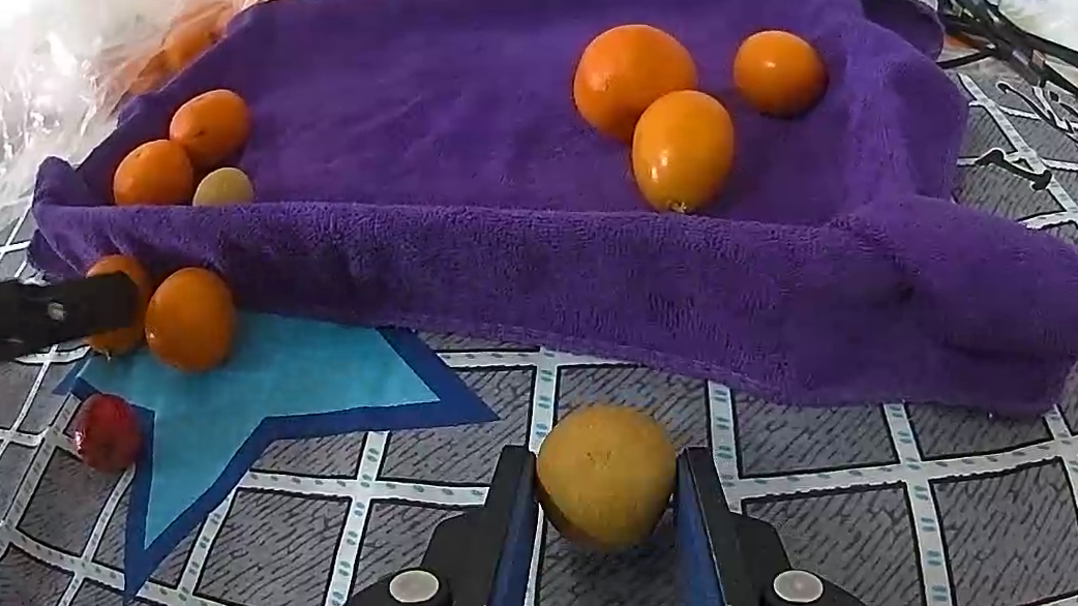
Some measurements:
Question: If the picture stays fixed, which way must the frame move to put the checked cloth at 1008,582 in the centre, right or left? Answer in JSON.
Answer: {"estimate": "right"}

Question: If the checked cloth at 1008,582 gets towed away from the middle of the image, which side goes last, right or left? Answer in JSON.
Answer: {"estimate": "left"}

